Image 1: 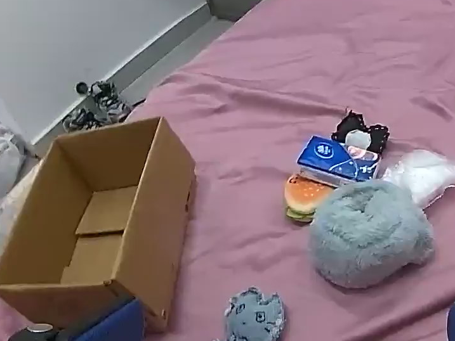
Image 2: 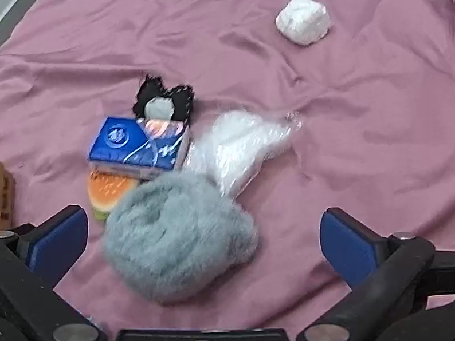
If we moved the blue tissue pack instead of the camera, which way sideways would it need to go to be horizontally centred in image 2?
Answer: right
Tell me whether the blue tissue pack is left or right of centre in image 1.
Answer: right
